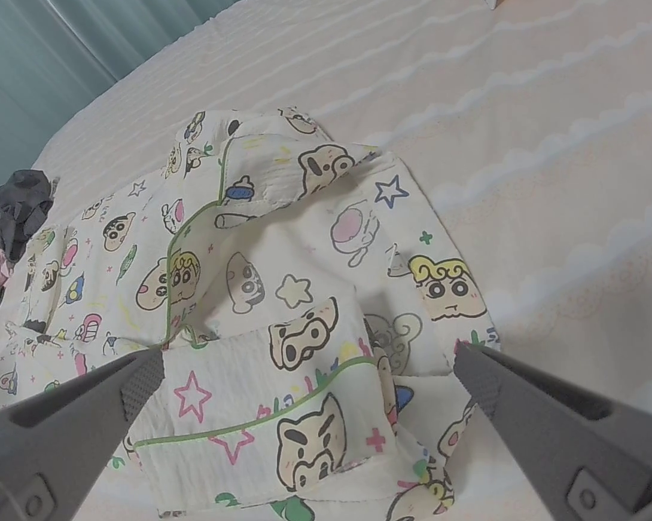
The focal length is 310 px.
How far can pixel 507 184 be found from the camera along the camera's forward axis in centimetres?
17.7

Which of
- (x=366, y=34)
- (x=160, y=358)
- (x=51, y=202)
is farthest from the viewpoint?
(x=51, y=202)

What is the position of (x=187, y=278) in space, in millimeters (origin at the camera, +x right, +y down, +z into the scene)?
(-96, 15, 205)

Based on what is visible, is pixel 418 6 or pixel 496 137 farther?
pixel 418 6

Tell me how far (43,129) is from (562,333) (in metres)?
2.264

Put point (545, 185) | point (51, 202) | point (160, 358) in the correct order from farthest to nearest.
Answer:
point (51, 202)
point (545, 185)
point (160, 358)

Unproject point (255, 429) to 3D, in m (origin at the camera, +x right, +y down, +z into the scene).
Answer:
(-0.034, 0.086, 0.148)

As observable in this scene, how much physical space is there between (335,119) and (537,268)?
212 millimetres

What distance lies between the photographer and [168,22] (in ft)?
3.392

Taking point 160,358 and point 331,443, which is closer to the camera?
point 160,358

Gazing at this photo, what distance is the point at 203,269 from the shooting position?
220 millimetres

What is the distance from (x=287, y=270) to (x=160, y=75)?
2.695 ft

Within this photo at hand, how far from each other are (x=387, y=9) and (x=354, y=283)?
407 mm

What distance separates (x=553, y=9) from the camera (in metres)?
0.223

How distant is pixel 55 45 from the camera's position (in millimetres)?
933

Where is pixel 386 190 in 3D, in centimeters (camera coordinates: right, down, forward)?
(4.2, -4.7, 20.8)

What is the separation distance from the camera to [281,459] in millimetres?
132

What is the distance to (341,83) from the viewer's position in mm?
298

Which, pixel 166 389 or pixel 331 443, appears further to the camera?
pixel 166 389

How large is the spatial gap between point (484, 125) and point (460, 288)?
12.7 centimetres

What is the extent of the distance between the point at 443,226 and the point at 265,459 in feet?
0.525

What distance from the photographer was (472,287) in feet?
0.532

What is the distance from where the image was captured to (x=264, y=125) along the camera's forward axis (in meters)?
0.235
